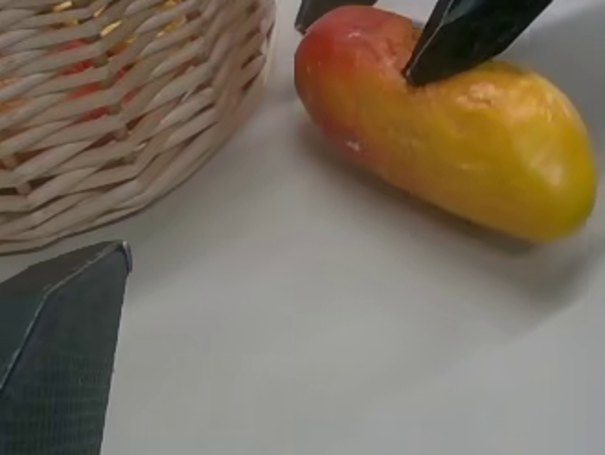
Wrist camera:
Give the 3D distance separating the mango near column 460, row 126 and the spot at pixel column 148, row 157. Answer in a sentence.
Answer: It comes to 9.9 cm.
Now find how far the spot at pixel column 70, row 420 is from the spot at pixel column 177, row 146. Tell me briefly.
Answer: About 17.1 cm apart.
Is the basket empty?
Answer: No, there are colorful things inside it.
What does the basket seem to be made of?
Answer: Woven wicker
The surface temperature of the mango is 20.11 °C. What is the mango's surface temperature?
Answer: 20.11 °C
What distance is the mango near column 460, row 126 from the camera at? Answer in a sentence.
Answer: The mango near column 460, row 126 sits about 21.8 cm away.
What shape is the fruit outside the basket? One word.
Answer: Oval
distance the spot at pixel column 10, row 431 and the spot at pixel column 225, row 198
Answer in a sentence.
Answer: My estimate is 20.1 cm.
